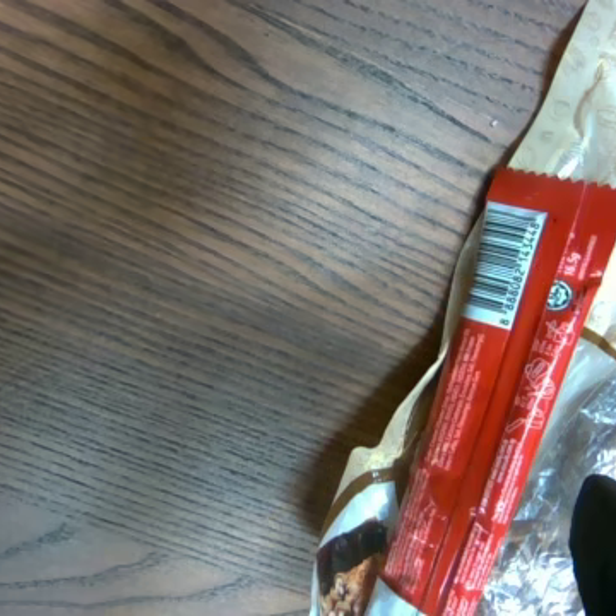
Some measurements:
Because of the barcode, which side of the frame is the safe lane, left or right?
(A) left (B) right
A
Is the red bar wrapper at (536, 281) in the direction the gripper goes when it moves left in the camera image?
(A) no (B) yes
A
